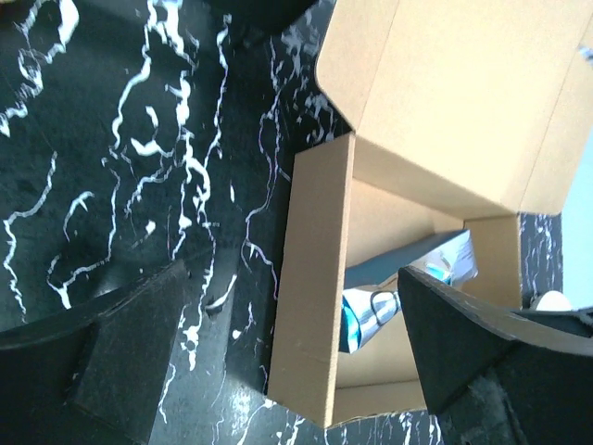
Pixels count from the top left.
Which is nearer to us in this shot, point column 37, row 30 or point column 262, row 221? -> point column 37, row 30
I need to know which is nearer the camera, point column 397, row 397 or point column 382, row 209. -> point column 397, row 397
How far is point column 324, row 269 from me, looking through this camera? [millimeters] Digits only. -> 231
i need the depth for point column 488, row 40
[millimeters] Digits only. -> 286
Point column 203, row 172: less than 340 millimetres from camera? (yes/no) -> Yes
